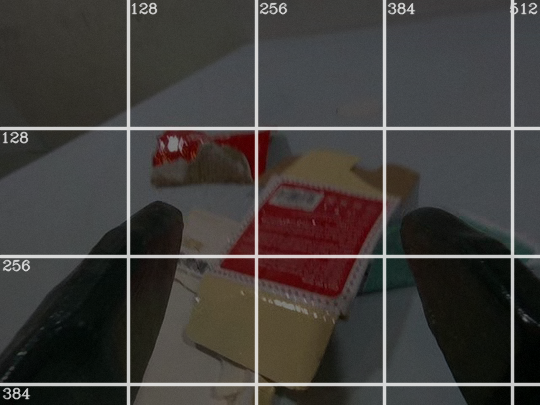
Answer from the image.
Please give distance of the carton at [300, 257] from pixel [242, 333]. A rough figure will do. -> ~5 centimeters.
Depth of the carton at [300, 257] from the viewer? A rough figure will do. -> ~17 centimeters.
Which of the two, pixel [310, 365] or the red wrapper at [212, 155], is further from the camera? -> The red wrapper at [212, 155].
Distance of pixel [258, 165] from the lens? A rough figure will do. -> ~28 centimeters.
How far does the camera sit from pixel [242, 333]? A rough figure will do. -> ~15 centimeters.
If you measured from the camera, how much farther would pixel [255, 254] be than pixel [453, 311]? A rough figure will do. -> ~11 centimeters.
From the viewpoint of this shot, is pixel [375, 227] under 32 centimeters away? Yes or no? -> Yes.
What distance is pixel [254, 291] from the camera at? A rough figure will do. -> ~17 centimeters.
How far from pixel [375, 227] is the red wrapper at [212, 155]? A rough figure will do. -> ~17 centimeters.
